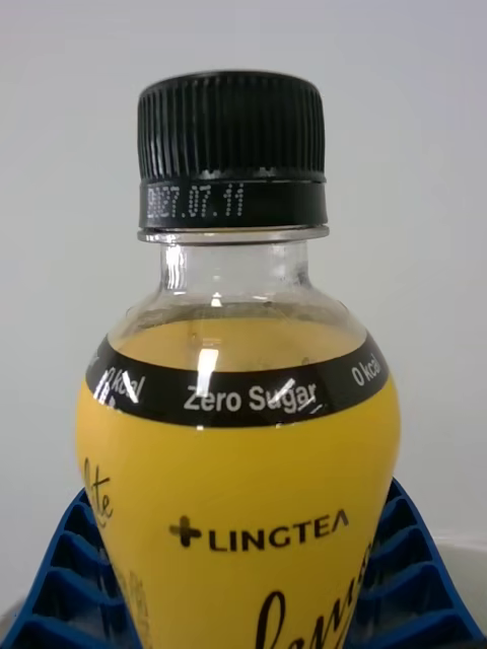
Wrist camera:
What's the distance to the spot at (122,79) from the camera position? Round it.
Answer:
It's about 32 cm away.
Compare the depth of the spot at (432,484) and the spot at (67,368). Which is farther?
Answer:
It's the spot at (67,368).
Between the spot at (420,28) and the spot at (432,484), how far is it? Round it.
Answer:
Roughly 32 cm.
